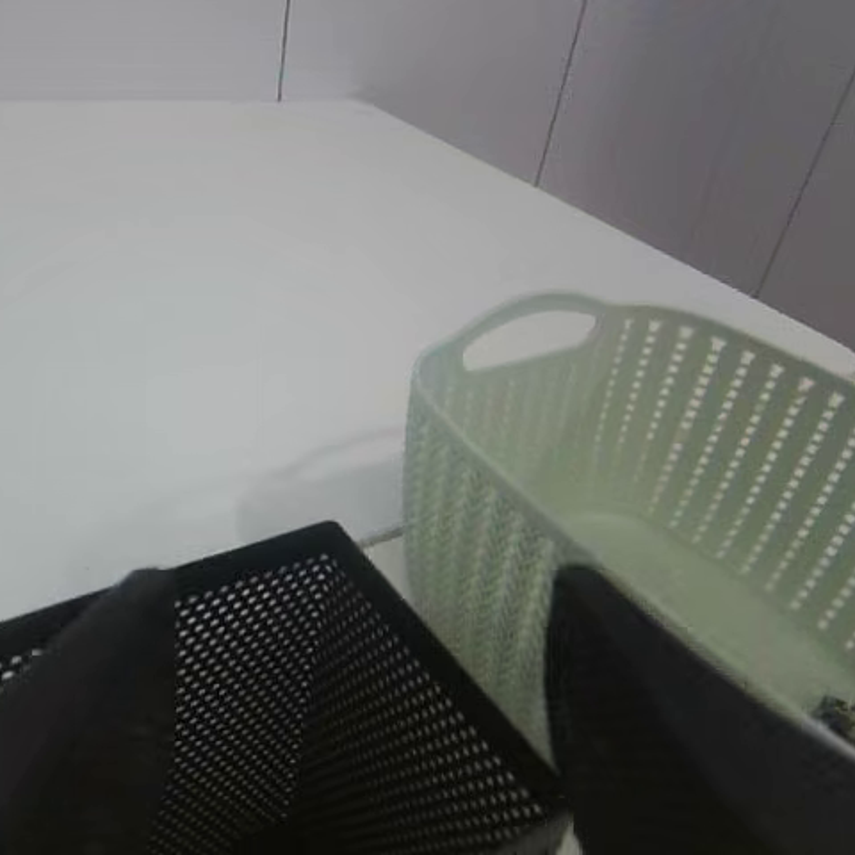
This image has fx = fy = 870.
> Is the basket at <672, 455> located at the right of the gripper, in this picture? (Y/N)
Y
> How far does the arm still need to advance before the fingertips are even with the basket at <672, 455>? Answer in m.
Around 0.218m
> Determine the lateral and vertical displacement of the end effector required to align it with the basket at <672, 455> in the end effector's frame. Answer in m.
Right 0.126m; down 0.074m
